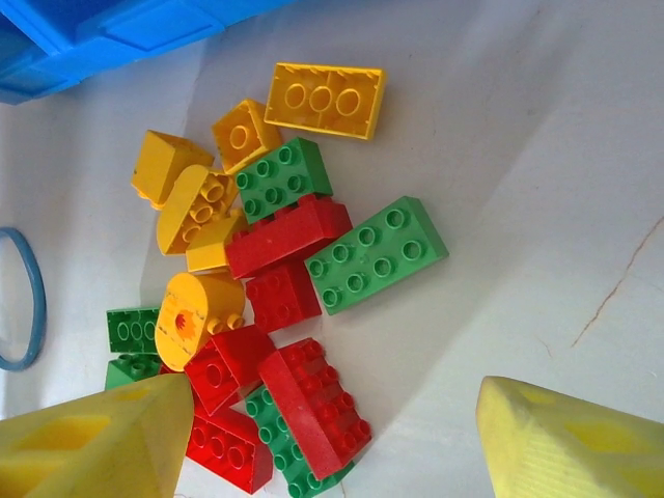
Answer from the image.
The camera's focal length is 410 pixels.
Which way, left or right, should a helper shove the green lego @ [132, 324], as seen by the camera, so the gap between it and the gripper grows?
left
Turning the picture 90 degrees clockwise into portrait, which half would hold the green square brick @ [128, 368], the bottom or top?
top
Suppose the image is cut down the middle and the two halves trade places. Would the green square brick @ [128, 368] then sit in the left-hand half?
no
